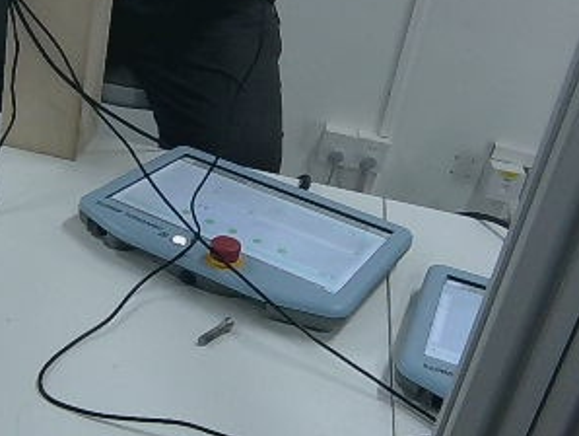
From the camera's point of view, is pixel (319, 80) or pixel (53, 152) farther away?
pixel (319, 80)
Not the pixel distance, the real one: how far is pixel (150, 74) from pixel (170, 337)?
71.4 cm
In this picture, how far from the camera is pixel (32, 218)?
91.1 cm
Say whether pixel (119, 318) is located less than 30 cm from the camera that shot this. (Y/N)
N
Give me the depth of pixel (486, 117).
241.0 cm
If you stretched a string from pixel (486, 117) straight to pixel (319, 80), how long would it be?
44.4 cm
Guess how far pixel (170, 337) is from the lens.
77.8 cm
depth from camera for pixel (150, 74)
140.2 cm
